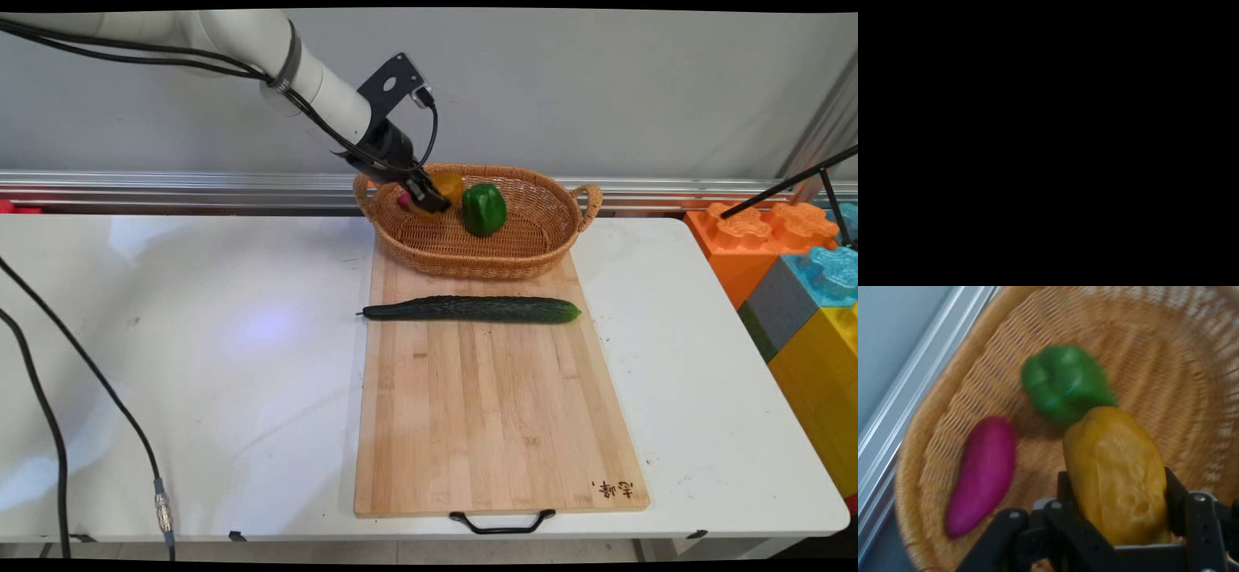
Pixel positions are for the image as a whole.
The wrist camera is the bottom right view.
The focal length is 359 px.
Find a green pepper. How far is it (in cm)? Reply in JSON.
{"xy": [1063, 384], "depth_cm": 29.2}
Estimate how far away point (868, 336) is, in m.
0.42
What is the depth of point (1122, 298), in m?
0.39
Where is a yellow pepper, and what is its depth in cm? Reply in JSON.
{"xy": [1117, 474], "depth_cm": 15.7}
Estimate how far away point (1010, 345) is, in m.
0.38
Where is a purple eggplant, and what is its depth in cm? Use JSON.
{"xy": [983, 474], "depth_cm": 29.9}
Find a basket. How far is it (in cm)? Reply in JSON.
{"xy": [1168, 352], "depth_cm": 36.3}
